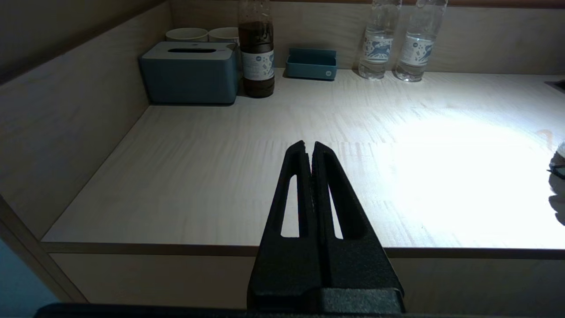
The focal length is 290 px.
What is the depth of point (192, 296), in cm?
37.4
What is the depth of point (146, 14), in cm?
53.1
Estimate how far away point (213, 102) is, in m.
0.550
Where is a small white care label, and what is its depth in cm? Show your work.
Pixel: (258, 62)
Edges: (242, 66), (272, 65)
Size in the image = √((272 - 242)² + (66 - 65)²) = 30 px
True size ≈ 5.8 cm
Distance from the camera = focal length · true size / size in the image = 290 · 5.8 / 30 = 56.1 cm
